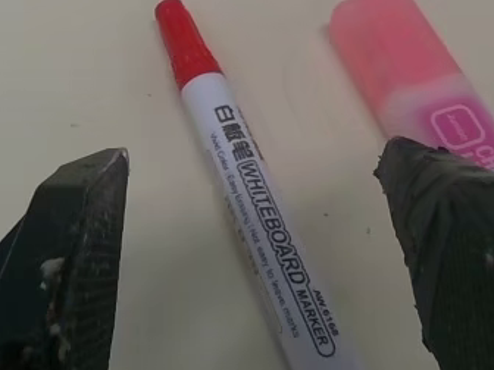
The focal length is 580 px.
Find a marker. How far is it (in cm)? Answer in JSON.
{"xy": [324, 364], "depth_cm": 11.3}
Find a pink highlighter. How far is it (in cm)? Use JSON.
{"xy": [406, 74], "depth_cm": 14.8}
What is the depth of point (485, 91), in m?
0.163
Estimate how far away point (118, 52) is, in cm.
17.1
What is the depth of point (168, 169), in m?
0.151
